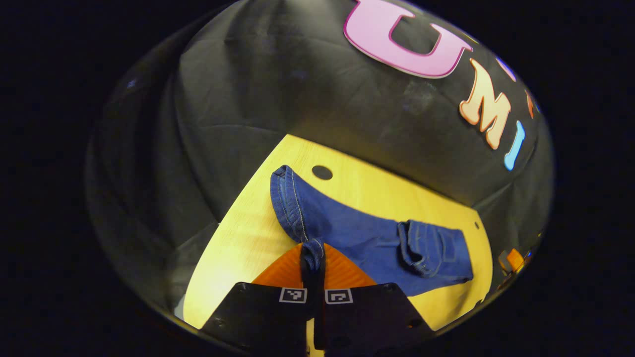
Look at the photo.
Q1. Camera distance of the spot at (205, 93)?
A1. That's 12.1 in.

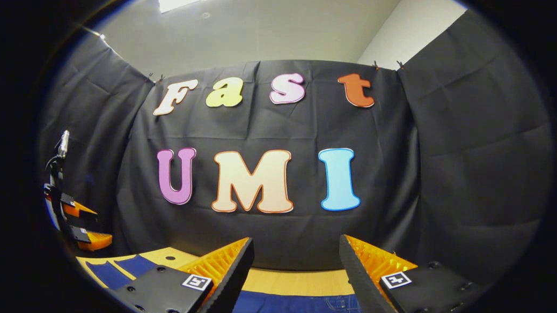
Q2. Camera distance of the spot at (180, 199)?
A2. That's 27.4 in.

